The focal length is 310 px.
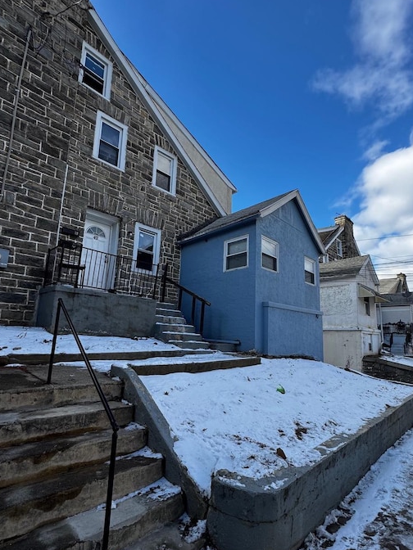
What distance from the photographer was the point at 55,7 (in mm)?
9765

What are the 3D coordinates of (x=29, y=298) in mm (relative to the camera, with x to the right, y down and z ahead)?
(-4267, 592, 7817)

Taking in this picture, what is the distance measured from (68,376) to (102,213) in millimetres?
6456

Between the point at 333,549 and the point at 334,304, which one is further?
the point at 334,304

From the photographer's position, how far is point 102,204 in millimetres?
9515

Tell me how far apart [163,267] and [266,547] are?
8.95 metres

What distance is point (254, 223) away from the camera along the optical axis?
384 inches

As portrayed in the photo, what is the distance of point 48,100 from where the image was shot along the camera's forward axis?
9111 millimetres

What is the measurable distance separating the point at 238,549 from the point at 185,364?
332 centimetres

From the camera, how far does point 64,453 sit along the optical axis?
8.99ft

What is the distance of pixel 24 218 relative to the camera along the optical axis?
8100mm

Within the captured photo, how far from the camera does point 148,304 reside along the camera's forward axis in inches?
321

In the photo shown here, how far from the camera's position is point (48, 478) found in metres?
2.58

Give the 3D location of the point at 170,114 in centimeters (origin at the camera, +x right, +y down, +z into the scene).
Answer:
(-161, -728, 1490)

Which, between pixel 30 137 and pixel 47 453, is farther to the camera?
pixel 30 137

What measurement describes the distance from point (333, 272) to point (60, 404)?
16493mm

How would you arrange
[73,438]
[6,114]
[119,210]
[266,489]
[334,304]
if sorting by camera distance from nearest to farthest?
[266,489], [73,438], [6,114], [119,210], [334,304]

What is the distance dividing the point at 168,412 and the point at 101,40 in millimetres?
12151

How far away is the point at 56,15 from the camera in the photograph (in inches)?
380

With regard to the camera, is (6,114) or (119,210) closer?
(6,114)

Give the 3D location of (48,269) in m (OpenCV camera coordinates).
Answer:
(-3.91, -0.11, 8.08)

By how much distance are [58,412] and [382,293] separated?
90.3ft

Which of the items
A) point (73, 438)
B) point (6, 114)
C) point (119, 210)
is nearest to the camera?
point (73, 438)
